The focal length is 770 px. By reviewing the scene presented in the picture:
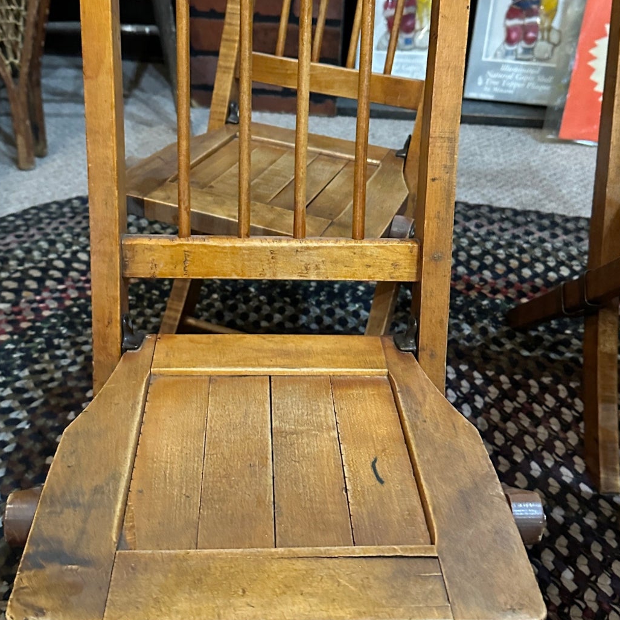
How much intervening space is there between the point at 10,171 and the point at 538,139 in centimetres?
148

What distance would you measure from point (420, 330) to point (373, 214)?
31 centimetres

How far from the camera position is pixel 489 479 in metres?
0.66

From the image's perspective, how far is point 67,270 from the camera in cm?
157

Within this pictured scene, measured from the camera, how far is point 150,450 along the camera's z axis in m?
0.68

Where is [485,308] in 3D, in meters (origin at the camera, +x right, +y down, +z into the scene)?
(0.35, 0.00, 1.55)

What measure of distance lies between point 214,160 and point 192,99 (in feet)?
4.23

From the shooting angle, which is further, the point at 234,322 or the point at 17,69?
the point at 17,69

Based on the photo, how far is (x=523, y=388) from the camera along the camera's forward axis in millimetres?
1364

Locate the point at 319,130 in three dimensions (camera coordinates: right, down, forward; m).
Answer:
(0.03, -0.52, 2.19)

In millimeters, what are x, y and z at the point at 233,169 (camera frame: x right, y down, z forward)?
(-119, -219, 1189)

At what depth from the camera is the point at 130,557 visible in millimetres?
574

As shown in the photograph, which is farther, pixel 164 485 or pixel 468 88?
pixel 468 88

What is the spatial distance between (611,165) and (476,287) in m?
0.53

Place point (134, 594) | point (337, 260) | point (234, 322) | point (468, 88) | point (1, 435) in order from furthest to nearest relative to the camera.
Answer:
point (468, 88) → point (234, 322) → point (1, 435) → point (337, 260) → point (134, 594)

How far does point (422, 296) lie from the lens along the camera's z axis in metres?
0.80

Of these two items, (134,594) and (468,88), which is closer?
(134,594)

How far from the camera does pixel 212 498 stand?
641 millimetres

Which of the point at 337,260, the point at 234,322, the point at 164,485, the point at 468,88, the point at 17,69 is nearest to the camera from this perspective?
the point at 164,485

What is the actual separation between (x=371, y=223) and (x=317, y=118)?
1320mm

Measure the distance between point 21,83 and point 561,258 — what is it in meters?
1.36

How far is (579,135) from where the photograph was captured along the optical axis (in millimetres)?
2206

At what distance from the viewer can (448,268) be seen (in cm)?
80
